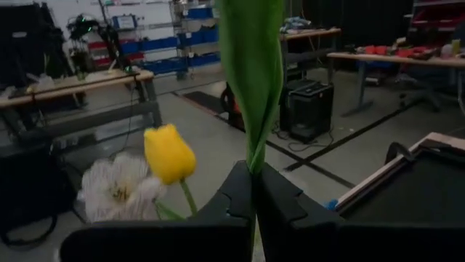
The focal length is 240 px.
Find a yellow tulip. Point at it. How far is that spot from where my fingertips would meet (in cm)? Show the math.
Where the fingertips would meet: pixel (255, 174), depth ≈ 11.0 cm
Yellow tulip: pixel (170, 156), depth ≈ 17.9 cm
Ahead = object depth - fingertip depth = 17.9 - 11.0 = 6.9 cm
Right of the fingertips ≈ -5.8 cm
Down from the fingertips ≈ -0.2 cm
Total distance = √(ahead² + right² + down²) = √(6.9² + (-5.8)² + (-0.2)²) = 9.0 cm
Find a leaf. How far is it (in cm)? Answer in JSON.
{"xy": [251, 20], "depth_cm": 7.4}
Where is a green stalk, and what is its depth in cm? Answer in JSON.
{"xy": [183, 183], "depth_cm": 19.0}
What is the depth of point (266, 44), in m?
0.077
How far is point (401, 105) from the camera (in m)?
3.267
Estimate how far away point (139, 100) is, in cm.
252.0
